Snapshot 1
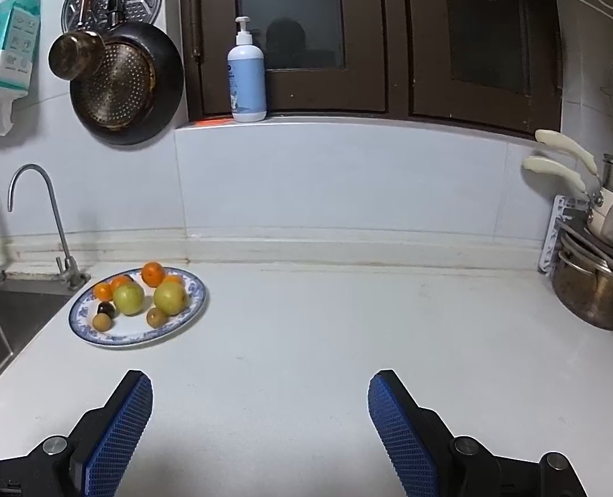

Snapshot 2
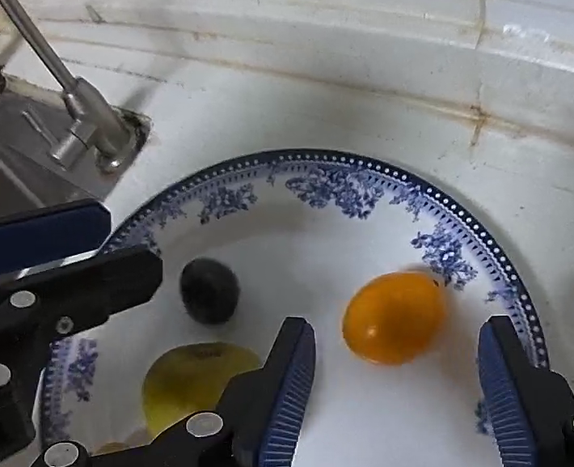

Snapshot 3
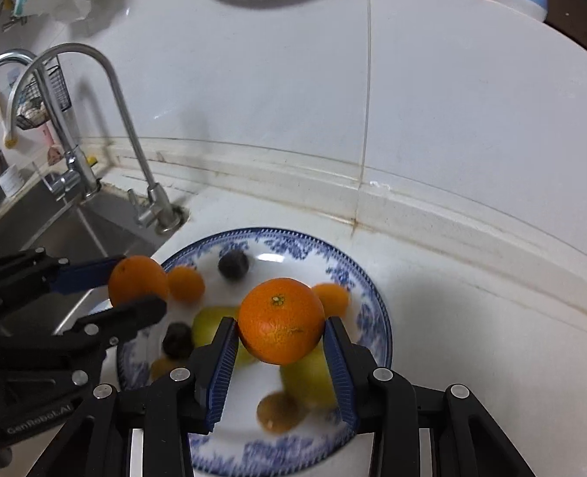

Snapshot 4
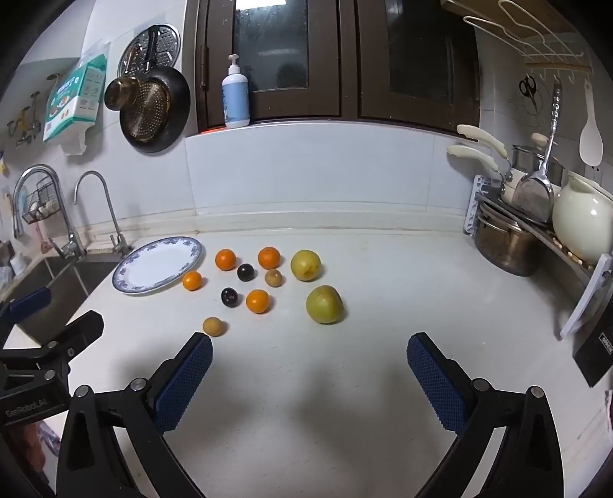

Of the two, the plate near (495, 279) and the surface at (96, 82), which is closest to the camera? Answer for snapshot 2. plate near (495, 279)
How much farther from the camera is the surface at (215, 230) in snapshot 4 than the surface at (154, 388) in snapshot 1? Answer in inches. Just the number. 8.9
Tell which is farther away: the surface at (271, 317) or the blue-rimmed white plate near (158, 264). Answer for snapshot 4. blue-rimmed white plate near (158, 264)
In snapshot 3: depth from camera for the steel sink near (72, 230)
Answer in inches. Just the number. 13.9
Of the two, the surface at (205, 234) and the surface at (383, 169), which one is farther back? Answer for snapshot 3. surface at (205, 234)
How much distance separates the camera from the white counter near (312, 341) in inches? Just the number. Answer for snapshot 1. 17.3
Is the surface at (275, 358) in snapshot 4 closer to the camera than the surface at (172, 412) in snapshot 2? No.
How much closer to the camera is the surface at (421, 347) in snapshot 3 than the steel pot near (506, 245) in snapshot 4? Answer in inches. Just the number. 7.5
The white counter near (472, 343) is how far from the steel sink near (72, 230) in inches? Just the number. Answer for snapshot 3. 22.7
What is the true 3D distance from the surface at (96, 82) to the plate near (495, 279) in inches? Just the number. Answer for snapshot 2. 12.9
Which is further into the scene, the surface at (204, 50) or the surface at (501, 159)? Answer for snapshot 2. surface at (204, 50)
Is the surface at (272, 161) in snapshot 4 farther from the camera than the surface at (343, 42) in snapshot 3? Yes.
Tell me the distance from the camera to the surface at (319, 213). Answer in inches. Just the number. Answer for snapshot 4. 21.5
